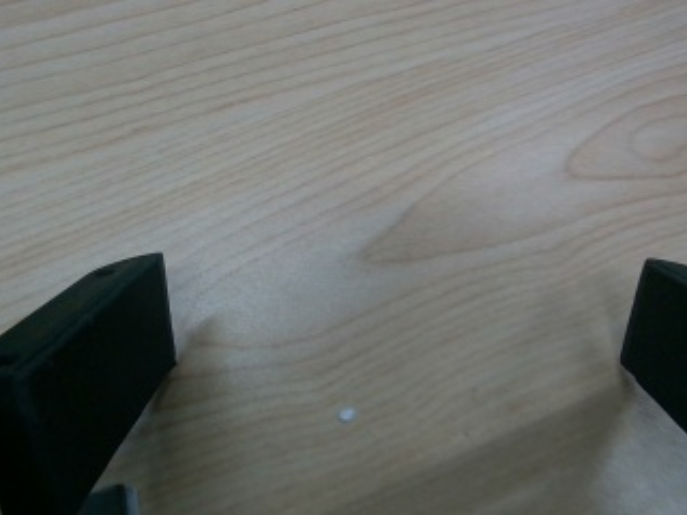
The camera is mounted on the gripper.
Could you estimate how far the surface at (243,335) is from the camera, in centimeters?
10.2 centimeters
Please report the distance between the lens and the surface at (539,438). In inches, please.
3.6 inches
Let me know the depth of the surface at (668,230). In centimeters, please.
11.0 centimeters
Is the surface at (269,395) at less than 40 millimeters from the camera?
Nope
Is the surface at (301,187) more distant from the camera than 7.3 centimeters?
Yep
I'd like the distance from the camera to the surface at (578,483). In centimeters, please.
8.8 centimeters
